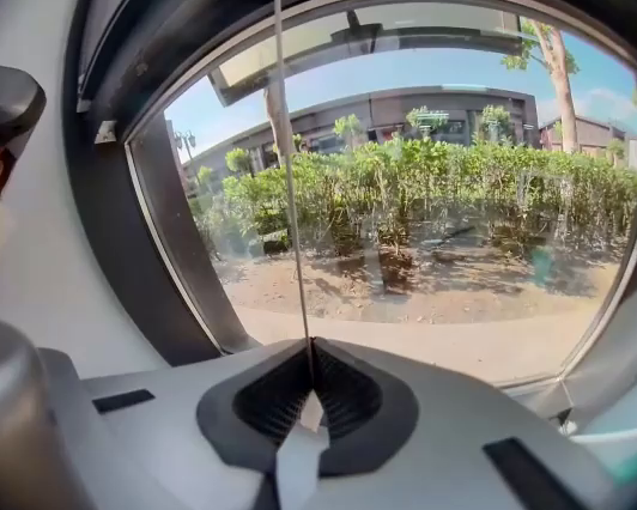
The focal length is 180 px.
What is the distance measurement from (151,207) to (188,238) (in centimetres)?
13.9

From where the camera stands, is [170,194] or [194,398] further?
[170,194]

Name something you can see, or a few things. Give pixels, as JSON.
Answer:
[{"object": "thin pull cord", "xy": [289, 178]}]

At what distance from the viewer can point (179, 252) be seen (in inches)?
14.31

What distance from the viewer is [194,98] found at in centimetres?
39.9

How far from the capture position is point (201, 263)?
1.495ft

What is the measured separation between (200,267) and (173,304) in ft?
0.43

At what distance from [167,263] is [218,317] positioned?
0.773 ft

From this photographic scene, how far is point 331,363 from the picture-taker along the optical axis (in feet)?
0.28

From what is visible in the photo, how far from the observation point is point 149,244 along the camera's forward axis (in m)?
0.29

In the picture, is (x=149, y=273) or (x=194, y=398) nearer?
(x=194, y=398)

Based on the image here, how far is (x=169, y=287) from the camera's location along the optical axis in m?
0.33

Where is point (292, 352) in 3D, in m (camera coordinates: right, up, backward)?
(-0.014, -0.054, -0.092)

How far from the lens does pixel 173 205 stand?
358mm

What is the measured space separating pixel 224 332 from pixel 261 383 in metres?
0.55

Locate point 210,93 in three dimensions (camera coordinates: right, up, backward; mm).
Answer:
(-345, 513, -402)

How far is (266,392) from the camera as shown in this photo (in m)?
0.06
